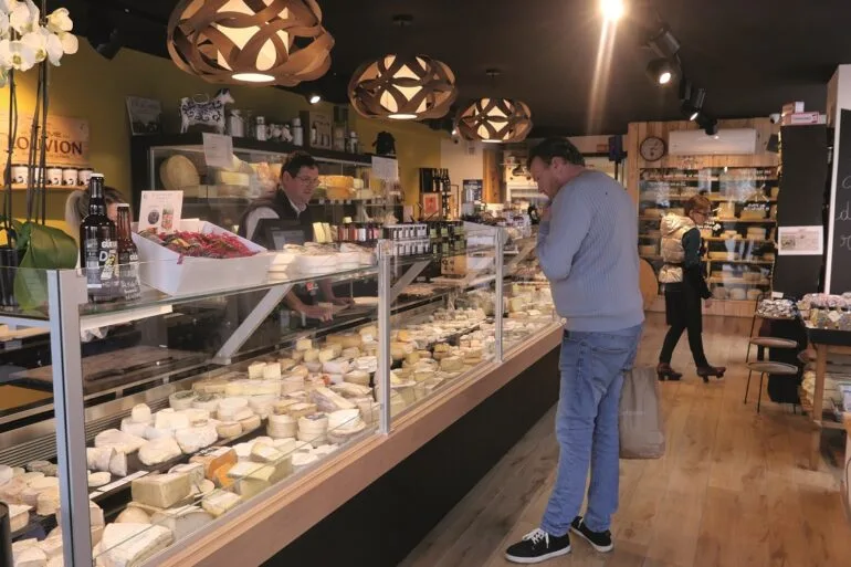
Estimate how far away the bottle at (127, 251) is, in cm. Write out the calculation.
Endpoints: (122, 203), (131, 300)
True span ≈ 23.7 cm
Apparent span = √((131 − 122)² + (300 − 203)²) = 97 px
Focal length ≈ 570 px
Depth = focal length × true span ÷ apparent span = 570 × 23.7 ÷ 97 = 139.3 cm
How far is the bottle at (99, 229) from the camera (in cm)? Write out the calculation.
Endpoints: (94, 173), (101, 302)
True span ≈ 31.0 cm
Apparent span = √((101 − 94)² + (302 − 173)²) = 129 px
Depth = focal length × true span ÷ apparent span = 570 × 31.0 ÷ 129 = 137.0 cm
